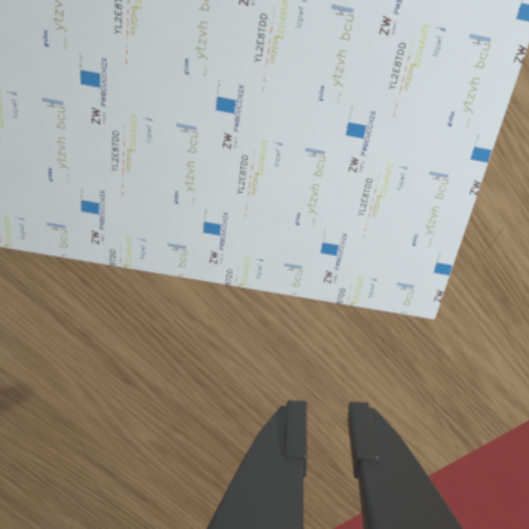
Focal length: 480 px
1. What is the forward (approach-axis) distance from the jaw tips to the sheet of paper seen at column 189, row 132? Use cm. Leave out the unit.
11
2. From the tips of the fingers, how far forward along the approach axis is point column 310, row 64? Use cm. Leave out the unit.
11
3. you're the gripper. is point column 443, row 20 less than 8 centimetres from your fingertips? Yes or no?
No.
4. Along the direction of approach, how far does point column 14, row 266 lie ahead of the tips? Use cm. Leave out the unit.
11
